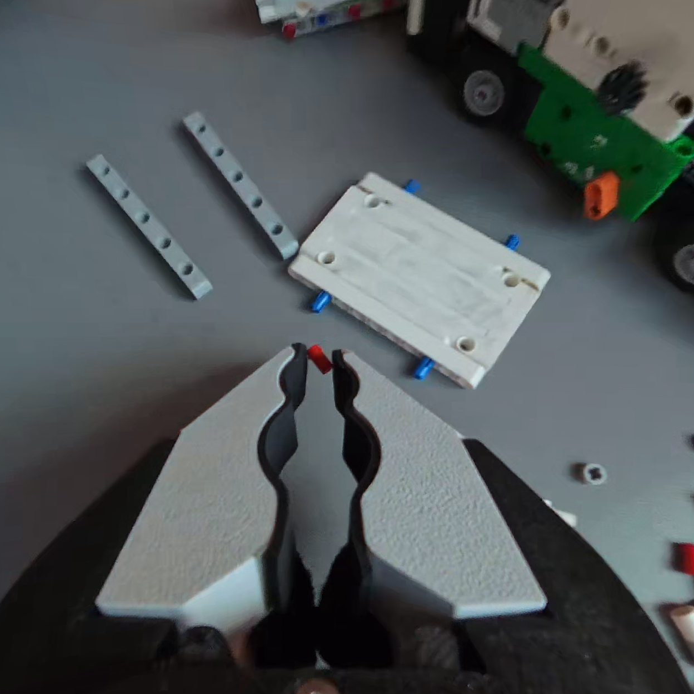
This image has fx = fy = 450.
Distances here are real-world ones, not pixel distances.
The segment joining the point at (605, 89) and the point at (274, 139) has a length of 5.2 in.
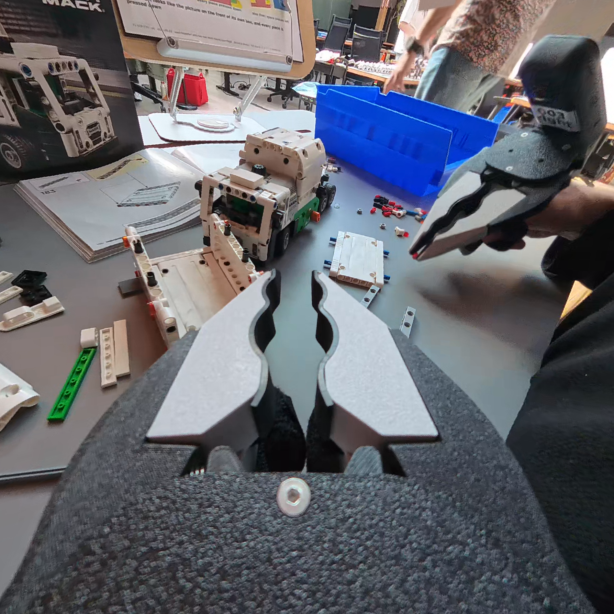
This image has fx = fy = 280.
The segment joining the point at (403, 280) and the point at (33, 387) has a length of 12.4 in.
